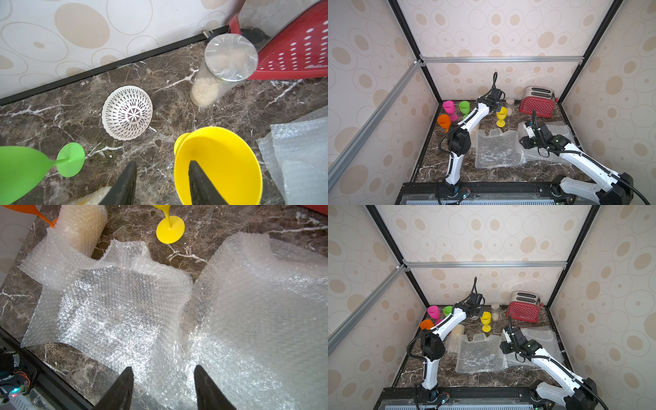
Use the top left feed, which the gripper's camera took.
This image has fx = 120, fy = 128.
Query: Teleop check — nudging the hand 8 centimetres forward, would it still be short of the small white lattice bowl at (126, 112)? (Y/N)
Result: Y
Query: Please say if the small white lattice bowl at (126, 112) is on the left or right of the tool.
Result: left
